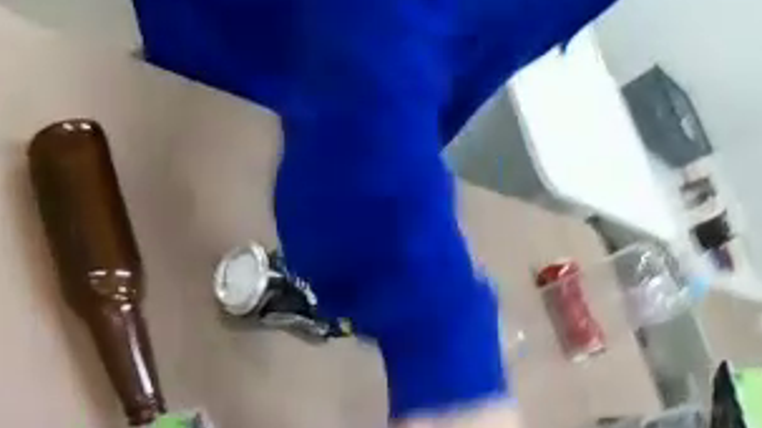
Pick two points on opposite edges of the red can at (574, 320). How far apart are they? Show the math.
Actual size ≈ 12.6 cm
Opposite edges: (553, 262), (588, 356)
Size in the image = √((588 − 553)² + (356 − 262)²) = 100 px
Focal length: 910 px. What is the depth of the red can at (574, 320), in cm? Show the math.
Distance = focal length × actual size / size in the image = 910 × 12.6 / 100 = 114.7 cm
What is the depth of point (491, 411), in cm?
52.5
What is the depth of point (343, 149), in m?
0.55
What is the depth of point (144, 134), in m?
0.67
